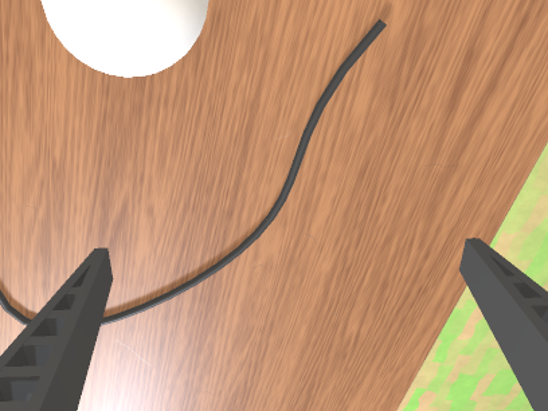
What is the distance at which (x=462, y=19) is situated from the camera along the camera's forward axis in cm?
22.8

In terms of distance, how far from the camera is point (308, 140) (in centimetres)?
24.8

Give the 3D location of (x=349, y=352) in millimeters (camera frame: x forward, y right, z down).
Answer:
(333, 46, 89)

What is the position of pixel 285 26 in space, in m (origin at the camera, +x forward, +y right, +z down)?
(0.223, 0.005, -0.075)

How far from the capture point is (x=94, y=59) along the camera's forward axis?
0.175 meters

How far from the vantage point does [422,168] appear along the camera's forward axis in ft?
0.873

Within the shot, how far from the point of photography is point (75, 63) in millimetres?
224

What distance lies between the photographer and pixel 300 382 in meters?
0.344

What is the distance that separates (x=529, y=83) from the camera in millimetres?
247

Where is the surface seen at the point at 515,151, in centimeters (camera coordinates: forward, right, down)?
(26.5, 11.5, -2.6)

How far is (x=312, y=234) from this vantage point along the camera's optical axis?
0.283 meters

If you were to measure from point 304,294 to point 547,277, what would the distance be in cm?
146.8

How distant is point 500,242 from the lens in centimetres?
148.1
